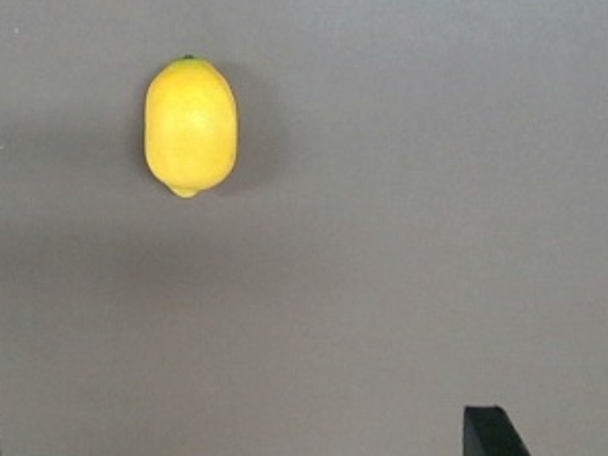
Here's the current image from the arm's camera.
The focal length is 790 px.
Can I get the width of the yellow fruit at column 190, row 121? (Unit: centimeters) The yellow fruit at column 190, row 121: about 5.8 centimeters.
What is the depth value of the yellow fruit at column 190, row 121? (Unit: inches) The depth is 19.1 inches.
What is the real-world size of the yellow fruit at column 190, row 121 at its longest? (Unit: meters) I make the yellow fruit at column 190, row 121 about 0.090 meters.
